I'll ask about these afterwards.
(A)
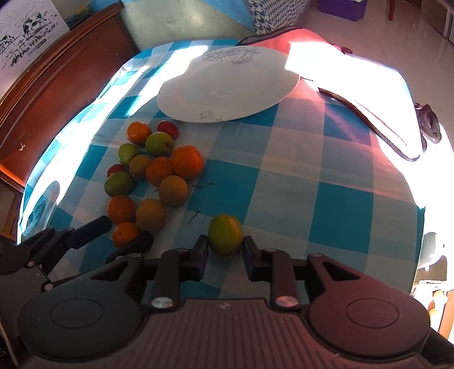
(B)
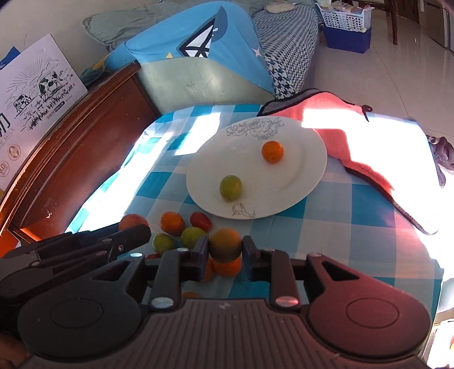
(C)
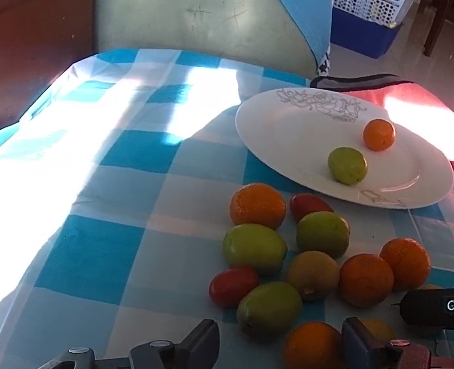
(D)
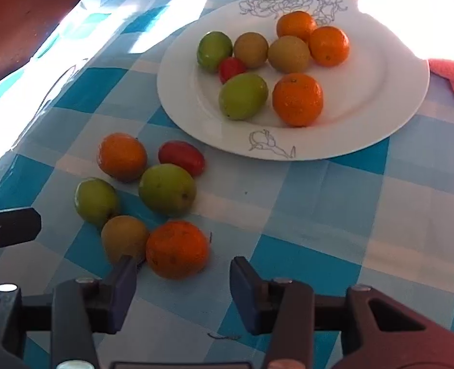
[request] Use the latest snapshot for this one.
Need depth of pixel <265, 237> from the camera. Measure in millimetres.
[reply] 190 millimetres
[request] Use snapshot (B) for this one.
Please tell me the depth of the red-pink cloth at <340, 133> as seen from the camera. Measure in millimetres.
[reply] 254 millimetres
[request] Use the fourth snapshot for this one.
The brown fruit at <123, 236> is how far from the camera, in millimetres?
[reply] 185 millimetres
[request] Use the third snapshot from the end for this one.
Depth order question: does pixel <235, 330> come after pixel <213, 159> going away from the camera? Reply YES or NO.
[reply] NO
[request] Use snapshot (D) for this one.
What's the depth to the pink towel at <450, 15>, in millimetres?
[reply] 229 millimetres
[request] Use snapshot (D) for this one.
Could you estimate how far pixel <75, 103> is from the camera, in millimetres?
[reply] 295 millimetres
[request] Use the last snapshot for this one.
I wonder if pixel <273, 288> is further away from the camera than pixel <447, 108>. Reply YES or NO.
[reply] NO
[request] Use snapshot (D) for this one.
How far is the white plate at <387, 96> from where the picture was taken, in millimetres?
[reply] 212 millimetres
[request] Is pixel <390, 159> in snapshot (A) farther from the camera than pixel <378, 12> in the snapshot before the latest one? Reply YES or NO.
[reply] NO
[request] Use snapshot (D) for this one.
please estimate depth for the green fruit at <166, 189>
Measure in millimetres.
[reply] 194 millimetres
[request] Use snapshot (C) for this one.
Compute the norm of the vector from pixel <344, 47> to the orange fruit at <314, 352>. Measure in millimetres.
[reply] 1878 millimetres
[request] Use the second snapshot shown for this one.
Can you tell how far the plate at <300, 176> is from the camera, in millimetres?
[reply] 249 millimetres
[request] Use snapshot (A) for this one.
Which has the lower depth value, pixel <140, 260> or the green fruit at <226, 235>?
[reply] pixel <140, 260>
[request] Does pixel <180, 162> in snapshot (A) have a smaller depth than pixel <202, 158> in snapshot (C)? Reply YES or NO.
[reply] YES
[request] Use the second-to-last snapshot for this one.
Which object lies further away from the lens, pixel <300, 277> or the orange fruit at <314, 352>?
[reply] pixel <300, 277>
